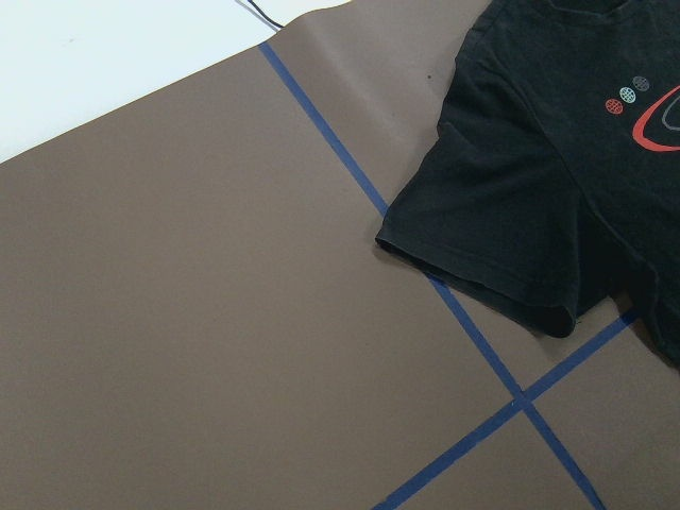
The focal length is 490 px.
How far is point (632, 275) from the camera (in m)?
0.418
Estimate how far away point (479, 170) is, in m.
0.448
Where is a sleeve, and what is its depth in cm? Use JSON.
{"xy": [492, 218], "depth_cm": 43.6}
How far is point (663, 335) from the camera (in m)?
0.412
